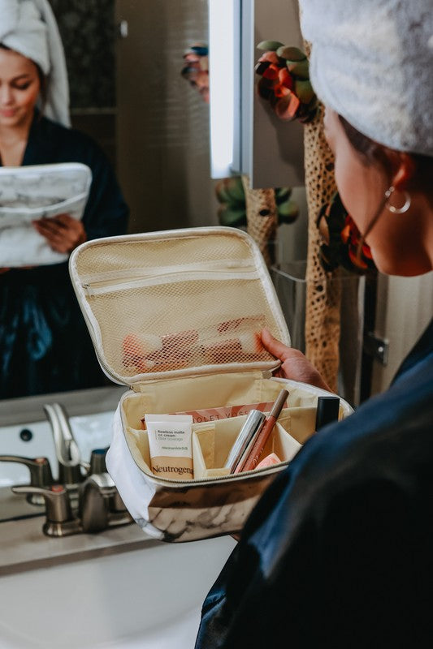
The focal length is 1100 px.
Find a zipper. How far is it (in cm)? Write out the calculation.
Pixel: (164, 280)
Edge pixels: (83, 288), (257, 272)
Size in the image = √((257 − 83)² + (288 − 272)²) = 175 px
Real size ≈ 18.7 cm
Distance from the camera = focal length × real size ÷ size in the image = 1100 × 18.7 ÷ 175 = 117.5 cm
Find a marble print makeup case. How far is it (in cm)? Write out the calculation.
Pixel: (189, 366)
Edge pixels: (165, 232), (218, 534)
Size in the image = √((218 − 165)² + (534 − 232)²) = 307 px
Real size ≈ 32.6 cm
Distance from the camera = focal length × real size ÷ size in the image = 1100 × 32.6 ÷ 307 = 116.8 cm
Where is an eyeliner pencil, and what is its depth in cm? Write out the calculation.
Pixel: (265, 432)
Edge pixels: (246, 470), (286, 390)
Size in the image = √((286 − 246)² + (470 − 390)²) = 89 px
Real size ≈ 9.0 cm
Distance from the camera = focal length × real size ÷ size in the image = 1100 × 9.0 ÷ 89 = 111.2 cm
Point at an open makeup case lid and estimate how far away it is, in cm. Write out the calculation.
Pixel: (176, 304)
Edge pixels: (77, 294), (282, 314)
Size in the image = √((282 − 77)² + (314 − 294)²) = 206 px
Real size ≈ 22.1 cm
Distance from the camera = focal length × real size ÷ size in the image = 1100 × 22.1 ÷ 206 = 118.0 cm
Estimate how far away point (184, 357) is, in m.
1.177
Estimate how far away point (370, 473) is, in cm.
72.1
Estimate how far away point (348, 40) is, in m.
0.783
